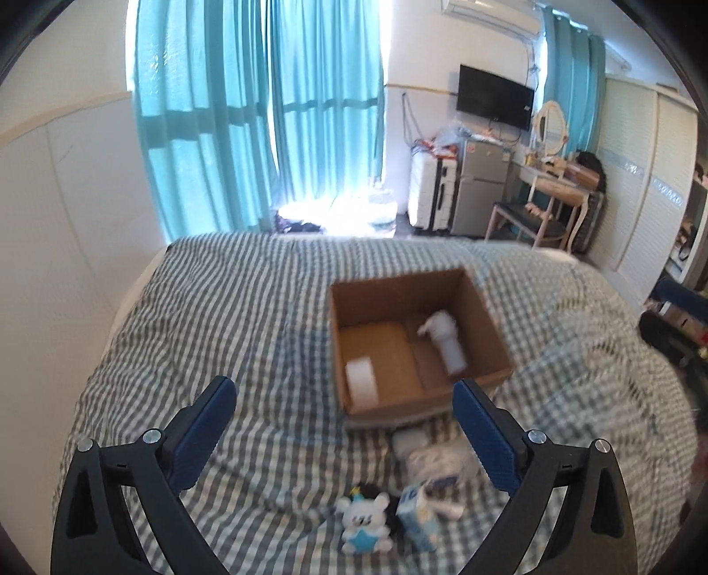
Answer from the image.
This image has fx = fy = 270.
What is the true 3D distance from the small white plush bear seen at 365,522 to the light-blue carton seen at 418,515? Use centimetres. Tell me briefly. Somewhere around 5.3 centimetres.
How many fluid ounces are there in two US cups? Two US cups equal 16 US fluid ounces.
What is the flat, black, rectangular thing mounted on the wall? A TV screen
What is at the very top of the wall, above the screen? An air conditioner
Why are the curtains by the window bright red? The curtains aren't red; they are turquoise blue.
